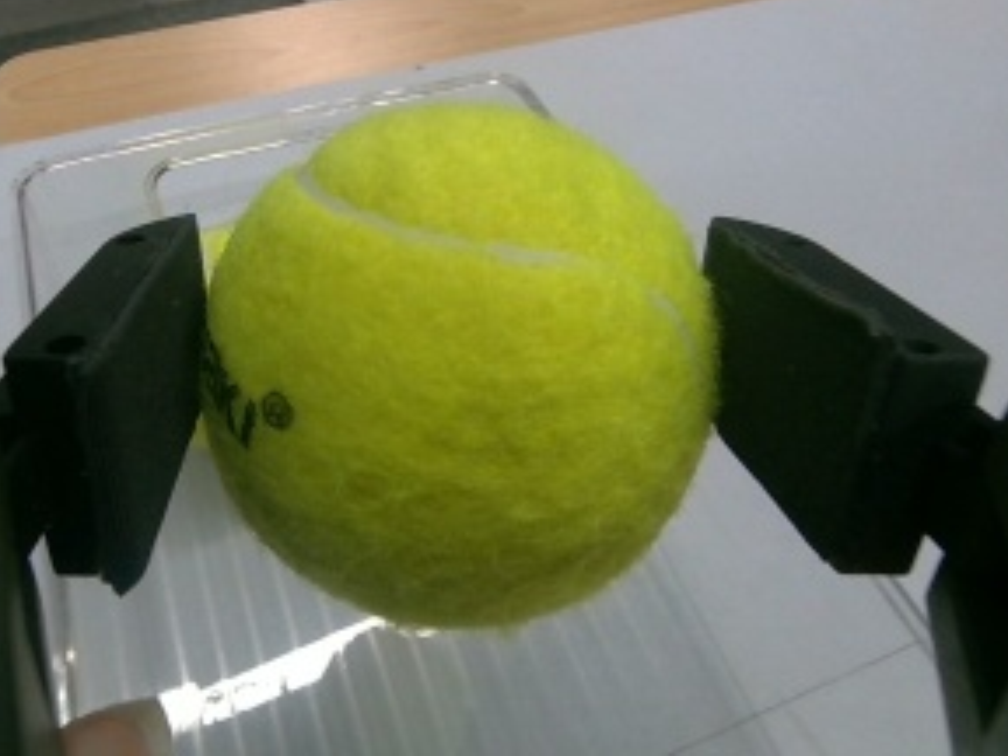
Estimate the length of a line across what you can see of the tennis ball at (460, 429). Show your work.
True span ≈ 5.5 cm
Endpoints: (460, 103), (460, 628)
Span in pixels = 628 - 103 = 525 px
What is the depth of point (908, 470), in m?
0.077
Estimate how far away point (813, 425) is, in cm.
8.4
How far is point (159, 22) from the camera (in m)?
1.518
